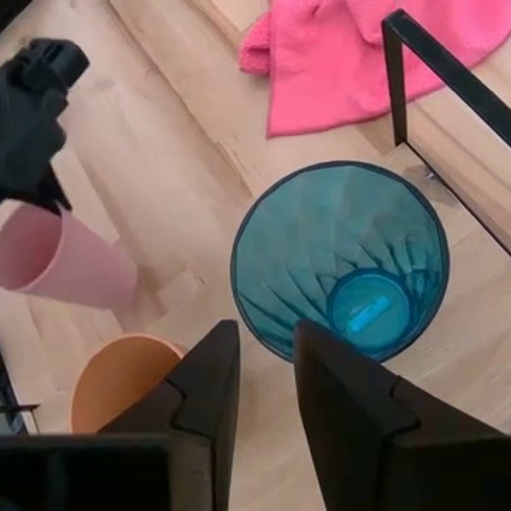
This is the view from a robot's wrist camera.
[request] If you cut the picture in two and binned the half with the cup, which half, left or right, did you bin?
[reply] Left
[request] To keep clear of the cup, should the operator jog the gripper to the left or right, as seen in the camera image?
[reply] Right
